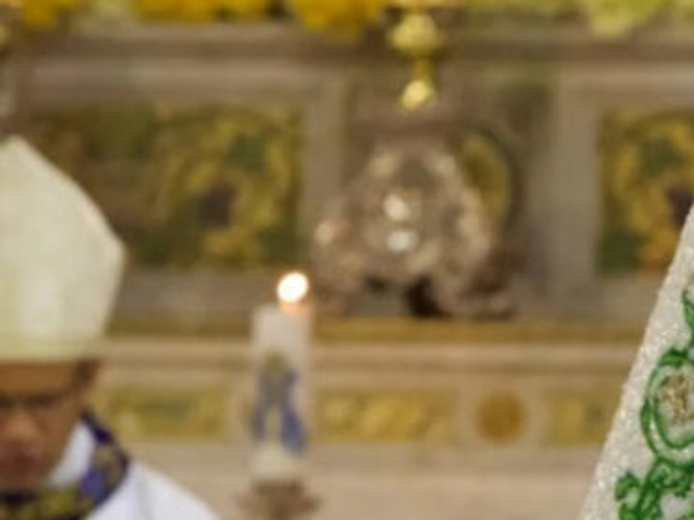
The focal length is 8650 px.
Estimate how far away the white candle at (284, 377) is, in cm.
1223.0
